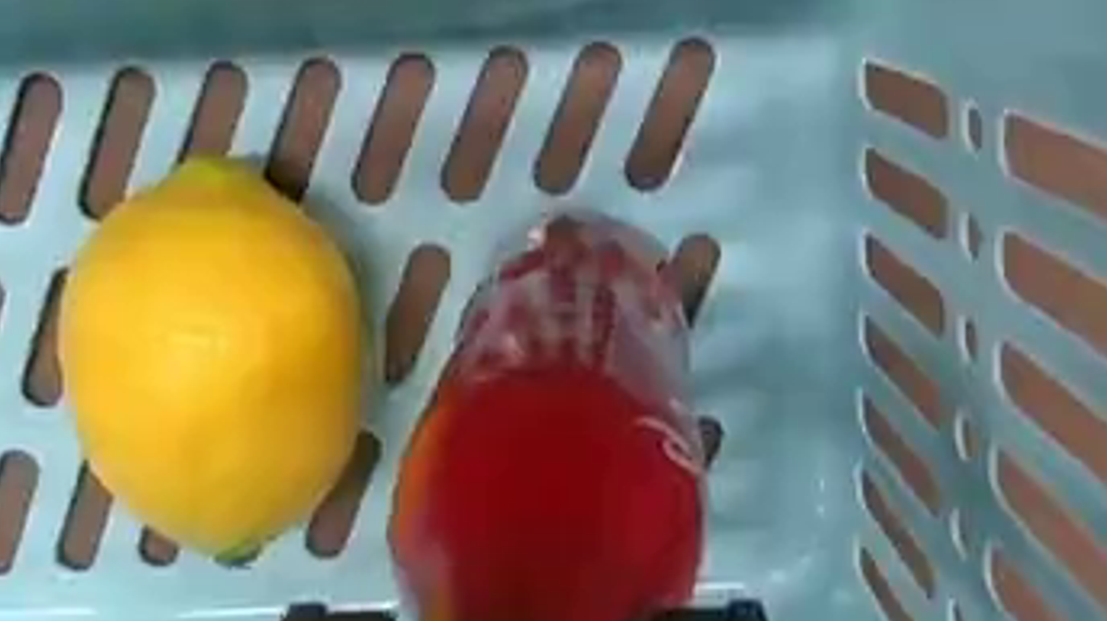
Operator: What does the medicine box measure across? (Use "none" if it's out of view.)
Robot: none
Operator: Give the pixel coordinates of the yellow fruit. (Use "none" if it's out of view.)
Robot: [217, 355]
